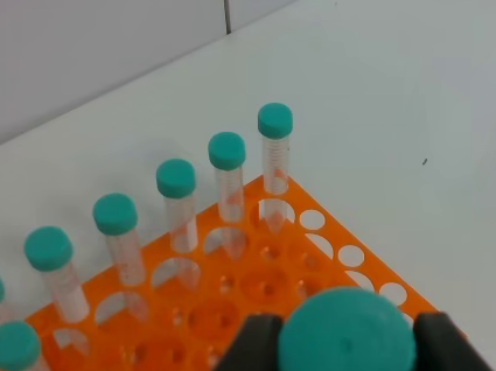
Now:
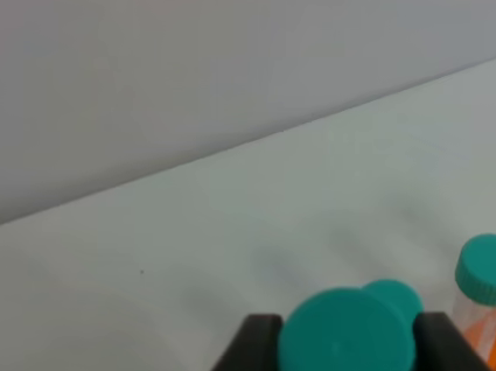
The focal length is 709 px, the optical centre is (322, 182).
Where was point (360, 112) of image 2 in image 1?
[119, 92]
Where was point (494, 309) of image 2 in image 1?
[183, 200]
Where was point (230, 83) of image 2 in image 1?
[11, 87]
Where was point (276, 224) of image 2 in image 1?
[63, 180]
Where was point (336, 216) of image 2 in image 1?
[107, 168]
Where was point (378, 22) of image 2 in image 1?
[116, 29]
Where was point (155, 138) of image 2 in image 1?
out of view
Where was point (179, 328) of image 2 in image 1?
[2, 257]
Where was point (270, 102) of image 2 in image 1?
[46, 95]
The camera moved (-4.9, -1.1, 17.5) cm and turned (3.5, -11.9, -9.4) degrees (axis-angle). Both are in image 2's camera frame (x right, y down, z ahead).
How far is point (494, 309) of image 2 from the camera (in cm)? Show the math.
Match in image 1: (183, 200)
Lens distortion: small
Corrected for the turn = (183, 200) rotated by (-3.5, 11.9, 9.4) degrees = (327, 232)
Parallax in x = 327 − 494 = -167 px
Pixels from centre = 327 − 322 = 5 px
Depth = (focal length × move right − pixels from centre × move ahead) / parallax = (709 × (-4.9) − 5 × 17.5) / (-167) = (-3474.1 − 87.5) / (-167) = -3561.6 / (-167) = 21.3 cm
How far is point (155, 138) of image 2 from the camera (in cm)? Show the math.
Match in image 1: out of view, so can't triangulate
Depth by eye ≈ 34.7 cm
